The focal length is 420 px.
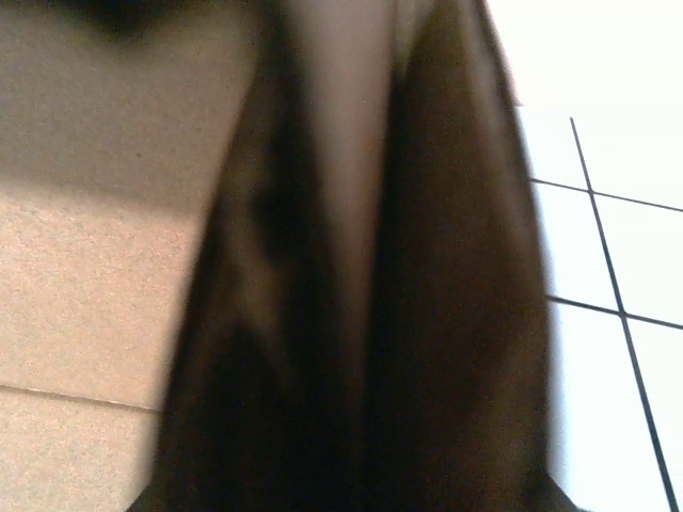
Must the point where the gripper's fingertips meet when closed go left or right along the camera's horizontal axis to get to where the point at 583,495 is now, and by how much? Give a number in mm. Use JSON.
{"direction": "right", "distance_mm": 89}

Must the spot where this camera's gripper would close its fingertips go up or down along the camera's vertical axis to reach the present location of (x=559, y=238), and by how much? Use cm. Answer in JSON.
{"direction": "up", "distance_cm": 4.7}

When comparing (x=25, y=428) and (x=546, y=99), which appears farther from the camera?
(x=546, y=99)

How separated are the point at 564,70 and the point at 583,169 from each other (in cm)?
11.4

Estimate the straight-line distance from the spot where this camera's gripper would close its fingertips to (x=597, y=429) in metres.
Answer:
0.138

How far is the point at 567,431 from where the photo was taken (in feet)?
0.567

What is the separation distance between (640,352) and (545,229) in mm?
83

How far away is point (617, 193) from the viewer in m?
0.280

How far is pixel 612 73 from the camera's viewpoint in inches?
13.68

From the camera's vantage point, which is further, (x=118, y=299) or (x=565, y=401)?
(x=565, y=401)

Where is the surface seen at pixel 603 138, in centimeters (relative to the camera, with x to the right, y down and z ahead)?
(20.4, -9.5, 32.5)

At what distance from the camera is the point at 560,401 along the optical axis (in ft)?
0.596

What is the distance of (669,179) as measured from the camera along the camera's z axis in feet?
0.973

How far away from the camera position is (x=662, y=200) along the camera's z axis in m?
0.280

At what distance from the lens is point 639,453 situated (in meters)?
0.170

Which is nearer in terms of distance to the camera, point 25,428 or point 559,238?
point 25,428

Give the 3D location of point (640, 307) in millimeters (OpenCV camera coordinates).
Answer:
(157, 25, 219)

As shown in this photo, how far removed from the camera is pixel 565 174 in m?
0.290

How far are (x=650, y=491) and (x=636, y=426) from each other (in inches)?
1.00

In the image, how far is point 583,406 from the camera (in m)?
0.180

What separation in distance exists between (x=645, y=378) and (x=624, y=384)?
0.012 metres

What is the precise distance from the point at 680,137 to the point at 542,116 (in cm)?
11.1

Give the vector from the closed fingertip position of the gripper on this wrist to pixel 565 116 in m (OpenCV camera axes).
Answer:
(0.182, -0.152, 0.250)

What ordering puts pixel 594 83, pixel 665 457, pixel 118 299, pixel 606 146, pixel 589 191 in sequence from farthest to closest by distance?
pixel 594 83 → pixel 606 146 → pixel 589 191 → pixel 665 457 → pixel 118 299

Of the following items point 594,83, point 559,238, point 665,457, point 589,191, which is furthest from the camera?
point 594,83

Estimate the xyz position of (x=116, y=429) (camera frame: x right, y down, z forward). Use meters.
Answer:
(-0.083, 0.062, 0.154)

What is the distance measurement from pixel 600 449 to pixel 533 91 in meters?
0.306
